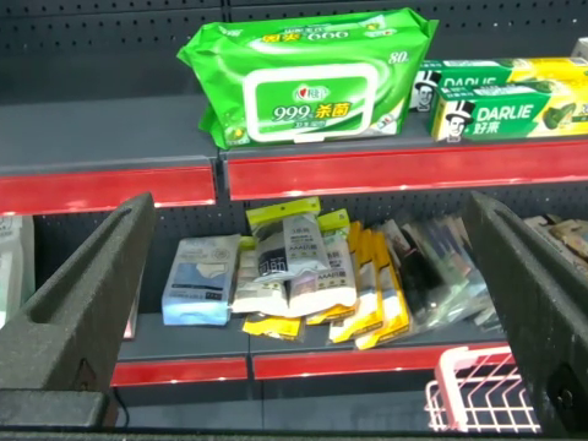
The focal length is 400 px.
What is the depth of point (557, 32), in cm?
60.3
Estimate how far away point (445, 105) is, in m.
0.389
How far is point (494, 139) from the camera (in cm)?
41.6
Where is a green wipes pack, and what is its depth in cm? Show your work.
Position in the image: (301, 74)
Endpoints: (202, 87), (416, 71)
Apparent span = √((416 - 202)² + (87 - 71)²) = 215 px
Actual span ≈ 19.1 cm
Distance from the camera = focal length · actual span / apparent span = 400 · 19.1 / 215 = 35.5 cm
